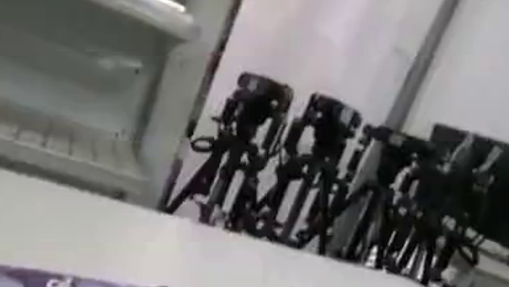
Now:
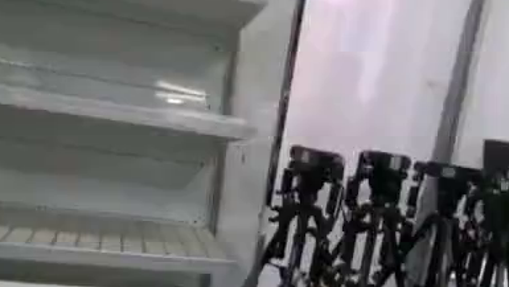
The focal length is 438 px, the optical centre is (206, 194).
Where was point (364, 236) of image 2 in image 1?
[297, 184]
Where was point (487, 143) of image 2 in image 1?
[436, 126]
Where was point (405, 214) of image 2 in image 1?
[342, 178]
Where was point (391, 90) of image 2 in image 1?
[359, 47]
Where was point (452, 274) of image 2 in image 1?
[375, 247]
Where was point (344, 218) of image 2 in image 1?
[280, 161]
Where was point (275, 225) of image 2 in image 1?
[203, 156]
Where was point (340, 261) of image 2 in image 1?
[267, 208]
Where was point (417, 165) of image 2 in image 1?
[366, 128]
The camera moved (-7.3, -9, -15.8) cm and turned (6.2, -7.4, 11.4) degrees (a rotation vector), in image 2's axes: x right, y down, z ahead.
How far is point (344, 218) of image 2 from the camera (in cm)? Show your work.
Match in image 1: (280, 161)
Lens distortion: small
Corrected for the turn = (280, 161) rotated by (-6.2, 7.4, -11.4) degrees = (336, 188)
Parallax in y = 188 − 218 = -30 px
Pixels from centre = 188 − 194 = -6 px
Depth = (focal length × move down − pixels from centre × move ahead) / parallax = (438 × (-9) − (-6) × (-15.8)) / (-30) = (-3942 − 94.8) / (-30) = -4036.8 / (-30) = 134.6 cm
